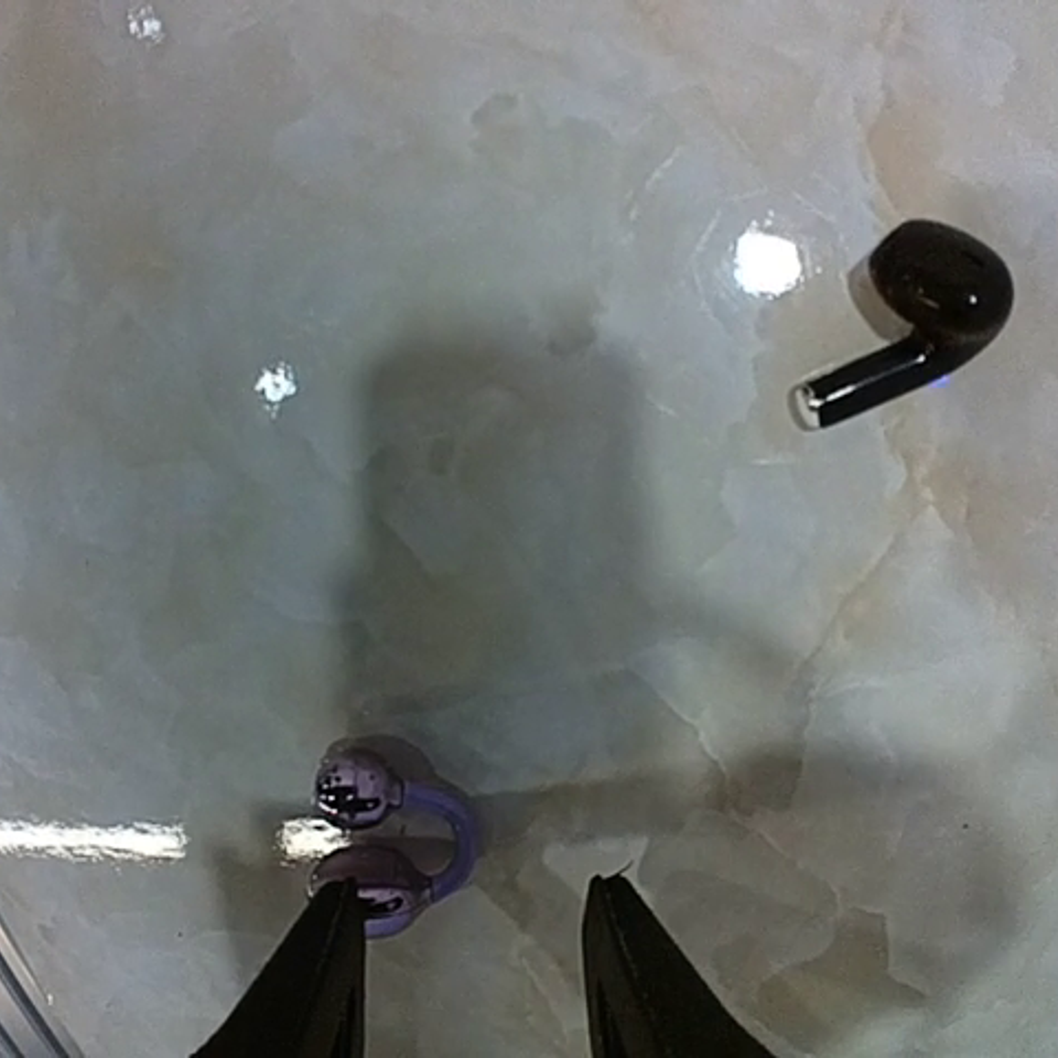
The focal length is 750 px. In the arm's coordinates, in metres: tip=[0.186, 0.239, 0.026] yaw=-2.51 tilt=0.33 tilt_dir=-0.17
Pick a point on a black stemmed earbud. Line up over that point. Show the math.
Black stemmed earbud: at (918, 309)
Spot straight below the gripper: (498, 841)
Error right in the image: about 0.052 m
Error up in the image: about 0.080 m
Image right, in the arm's axes = (cos(yaw), sin(yaw)) = (cos(-2.51), sin(-2.51)) = (-0.807, -0.590)
Image up, in the arm's axes = (-sin(yaw), cos(yaw)) = (0.590, -0.807)
Move = error right * image right + error up * image up = 0.052 * (-0.807, -0.590) + 0.080 * (0.590, -0.807) = (0.005, -0.095) m
Goal = tip + move = (0.186, 0.239) + (0.005, -0.095) = (0.191, 0.144) m
Length of the move = sqrt(0.005^2 + (-0.095)^2) = 0.095 m
Lined up before moving (within 0.02 m)? 0.095 >= 0.02, so no
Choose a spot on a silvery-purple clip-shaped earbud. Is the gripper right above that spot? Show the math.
Silvery-purple clip-shaped earbud: at (355, 787)
Spot straight below the gripper: (498, 841)
Error right in the image: about -0.019 m
Error up in the image: about 0.013 m
Image right, in the arm's axes = (cos(yaw), sin(yaw)) = (cos(-2.51), sin(-2.51)) = (-0.807, -0.590)
Image up, in the arm's axes = (-sin(yaw), cos(yaw)) = (0.590, -0.807)
Move = error right * image right + error up * image up = -0.019 * (-0.807, -0.590) + 0.013 * (0.590, -0.807) = (0.023, 0.001) m
Goal = tip + move = (0.186, 0.239) + (0.023, 0.001) = (0.209, 0.240) m
Length of the move = sqrt(0.023^2 + 0.001^2) = 0.023 m
Lined up (within 0.02 m)? 0.023 >= 0.02, so no
